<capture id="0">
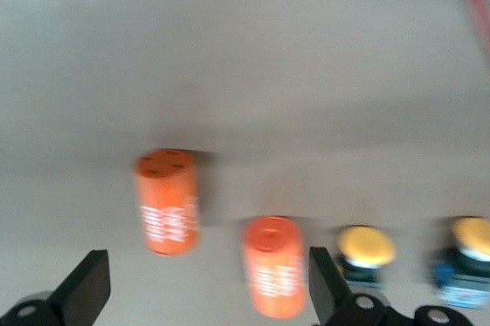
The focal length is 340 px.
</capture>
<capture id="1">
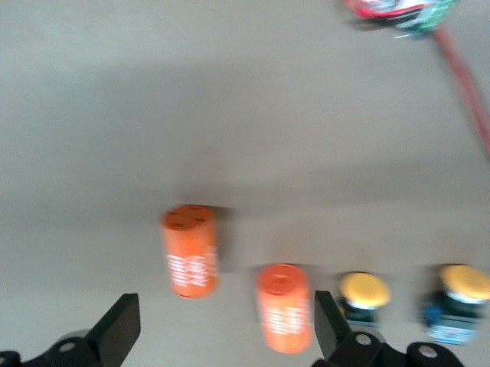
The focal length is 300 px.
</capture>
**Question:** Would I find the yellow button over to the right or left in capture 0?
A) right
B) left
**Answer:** A

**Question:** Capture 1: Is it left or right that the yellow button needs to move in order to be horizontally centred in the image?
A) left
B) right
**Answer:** A

